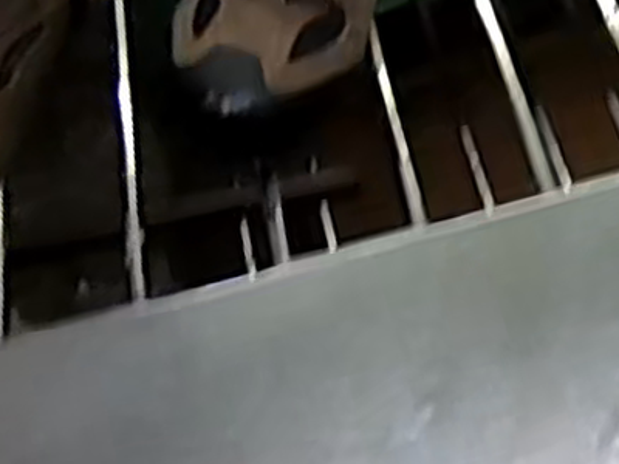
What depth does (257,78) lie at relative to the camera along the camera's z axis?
0.531 meters

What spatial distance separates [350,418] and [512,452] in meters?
0.070

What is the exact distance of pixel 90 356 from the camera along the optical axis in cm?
48.6

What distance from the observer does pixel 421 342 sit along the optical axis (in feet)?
1.495

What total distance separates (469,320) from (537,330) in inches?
1.18

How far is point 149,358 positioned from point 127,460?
0.045 metres

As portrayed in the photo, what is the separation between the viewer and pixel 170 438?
0.458 meters

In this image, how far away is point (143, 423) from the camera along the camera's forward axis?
46.4cm

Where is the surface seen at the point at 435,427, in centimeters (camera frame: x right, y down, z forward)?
(5.3, 8.2, 44.0)

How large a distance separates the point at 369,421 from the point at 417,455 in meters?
0.025

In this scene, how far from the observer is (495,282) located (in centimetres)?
45.5

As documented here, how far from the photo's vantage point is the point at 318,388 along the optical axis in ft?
1.493

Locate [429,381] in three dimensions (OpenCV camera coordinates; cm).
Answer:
(5.2, 6.4, 44.9)

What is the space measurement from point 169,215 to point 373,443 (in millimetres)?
421

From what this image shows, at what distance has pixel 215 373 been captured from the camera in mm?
467

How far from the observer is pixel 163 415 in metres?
0.465

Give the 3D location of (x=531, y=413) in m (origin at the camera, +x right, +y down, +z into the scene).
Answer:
(0.093, 0.077, 0.433)
